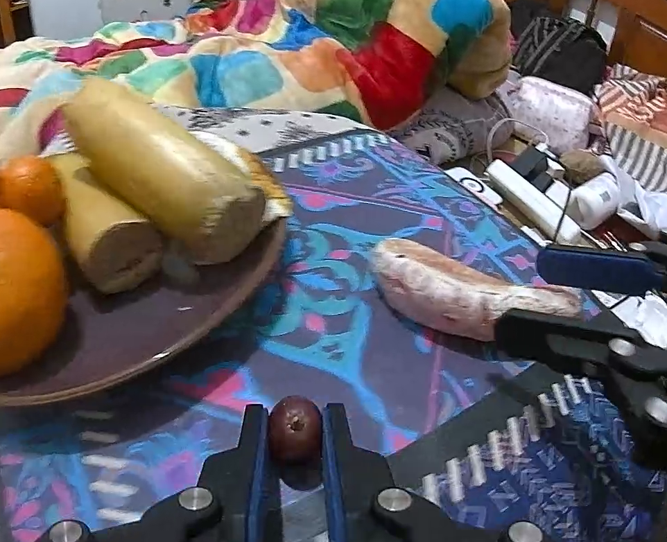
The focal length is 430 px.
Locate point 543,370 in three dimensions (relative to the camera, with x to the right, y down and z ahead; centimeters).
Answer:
(8.9, 4.0, 16.0)

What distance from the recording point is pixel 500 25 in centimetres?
55.9

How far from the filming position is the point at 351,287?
18.6cm

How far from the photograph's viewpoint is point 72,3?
133.2cm

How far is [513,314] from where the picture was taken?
13.7cm

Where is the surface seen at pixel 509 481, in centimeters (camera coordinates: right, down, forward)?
(6.2, 6.9, 12.3)

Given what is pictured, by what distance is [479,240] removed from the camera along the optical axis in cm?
21.9

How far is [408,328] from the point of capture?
0.172 m

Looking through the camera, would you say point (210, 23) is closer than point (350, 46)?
No

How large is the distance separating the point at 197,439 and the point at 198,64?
20.14 inches

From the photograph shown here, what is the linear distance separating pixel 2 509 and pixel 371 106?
22.64 inches

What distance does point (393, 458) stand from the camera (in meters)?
0.129

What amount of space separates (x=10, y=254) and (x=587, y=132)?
97.9 cm

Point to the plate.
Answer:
(130, 348)

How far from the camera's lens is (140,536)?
59 millimetres

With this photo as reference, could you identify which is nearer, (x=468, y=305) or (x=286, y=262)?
(x=468, y=305)

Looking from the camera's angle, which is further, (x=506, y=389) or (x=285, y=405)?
(x=506, y=389)

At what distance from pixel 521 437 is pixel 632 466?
56 mm
